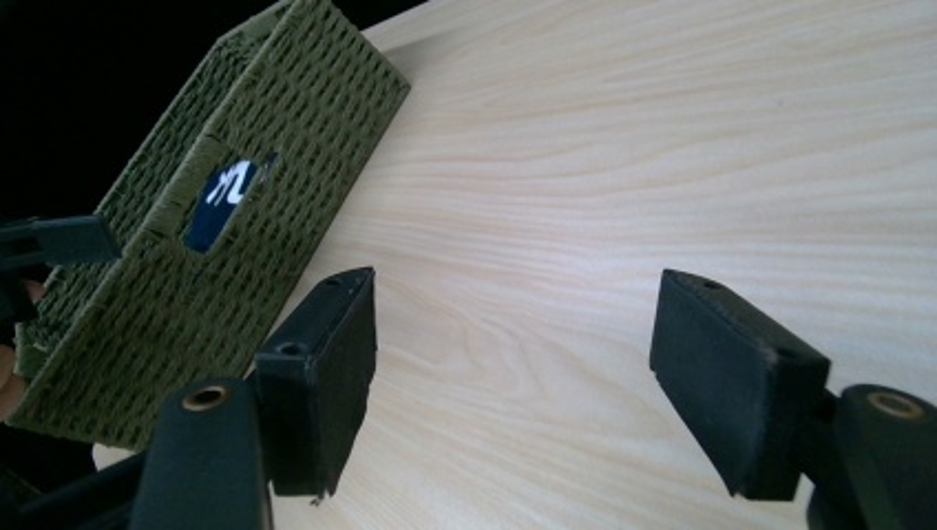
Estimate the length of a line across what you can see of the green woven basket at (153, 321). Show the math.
Real size ≈ 37.5 cm
Edge pixels: (69, 437), (352, 29)
Size in pixels = √((352 - 69)² + (437 - 29)²) = 497 px
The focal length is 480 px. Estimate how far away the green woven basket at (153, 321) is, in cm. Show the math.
Distance = focal length × real size / size in pixels = 480 × 37.5 / 497 = 36.2 cm
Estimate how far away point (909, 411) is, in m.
0.061
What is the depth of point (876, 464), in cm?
5.0
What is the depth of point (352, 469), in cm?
26.7
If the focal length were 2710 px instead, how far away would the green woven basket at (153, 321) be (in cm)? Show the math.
Distance = focal length × real size / size in pixels = 2710 × 37.5 / 497 = 204.5 cm
